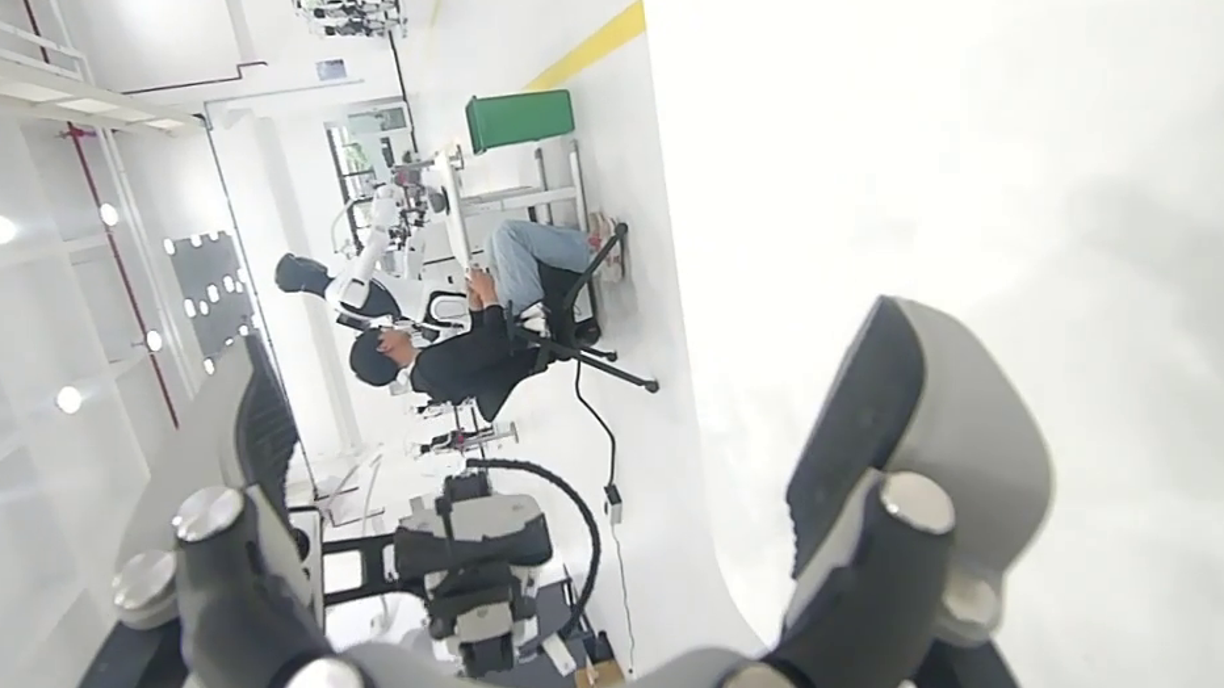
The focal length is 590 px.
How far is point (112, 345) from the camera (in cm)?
653.5
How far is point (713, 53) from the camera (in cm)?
37.5
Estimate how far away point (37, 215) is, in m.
6.03
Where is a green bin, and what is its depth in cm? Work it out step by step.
Pixel: (524, 117)
Edge pixels: (468, 126), (571, 111)
Apparent size = sqrt((571 - 468)^2 + (126 - 111)^2) = 104 px
True size: about 47.0 cm
Depth = focal length * true size / apparent size = 590 * 47.0 / 104 = 266.6 cm
